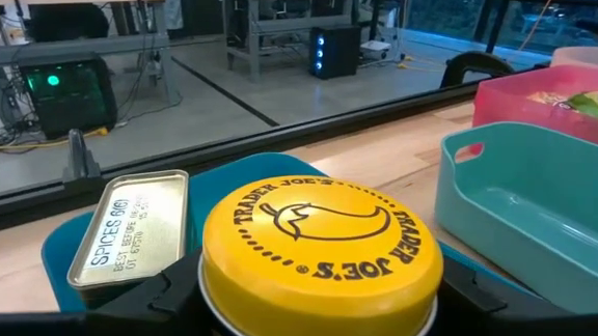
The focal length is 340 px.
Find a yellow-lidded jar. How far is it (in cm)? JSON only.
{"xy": [321, 257], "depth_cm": 6.1}
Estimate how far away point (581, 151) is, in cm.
22.9
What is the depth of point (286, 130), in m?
0.344
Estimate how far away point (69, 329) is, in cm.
3.5
